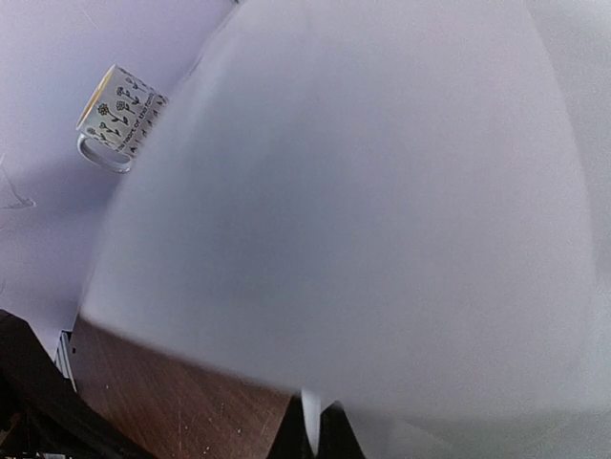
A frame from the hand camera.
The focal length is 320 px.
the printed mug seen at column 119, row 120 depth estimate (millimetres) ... 292
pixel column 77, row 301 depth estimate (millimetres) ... 480
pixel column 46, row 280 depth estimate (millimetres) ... 430
